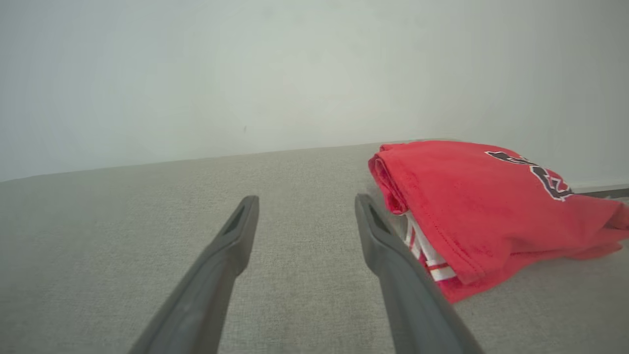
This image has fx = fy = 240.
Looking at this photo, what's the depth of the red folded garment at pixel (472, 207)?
About 0.210 metres

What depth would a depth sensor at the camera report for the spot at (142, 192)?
About 0.352 metres

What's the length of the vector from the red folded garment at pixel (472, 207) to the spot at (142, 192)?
About 0.416 metres

